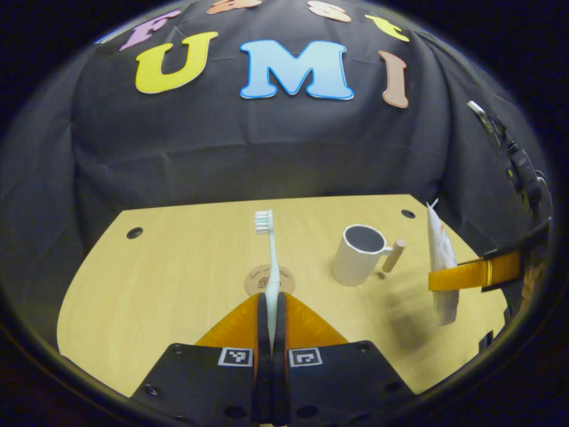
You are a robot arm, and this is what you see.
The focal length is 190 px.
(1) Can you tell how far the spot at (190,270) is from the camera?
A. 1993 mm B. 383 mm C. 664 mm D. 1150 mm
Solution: B
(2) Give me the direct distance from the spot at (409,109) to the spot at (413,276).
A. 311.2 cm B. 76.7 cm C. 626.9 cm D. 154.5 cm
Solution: B
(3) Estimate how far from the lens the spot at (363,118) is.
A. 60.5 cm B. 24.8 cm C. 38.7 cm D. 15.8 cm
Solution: A
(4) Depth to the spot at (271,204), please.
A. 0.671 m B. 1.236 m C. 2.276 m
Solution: A
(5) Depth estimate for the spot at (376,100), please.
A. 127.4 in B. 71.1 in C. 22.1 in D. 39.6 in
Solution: C
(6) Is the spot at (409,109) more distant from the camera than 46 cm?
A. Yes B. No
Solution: A
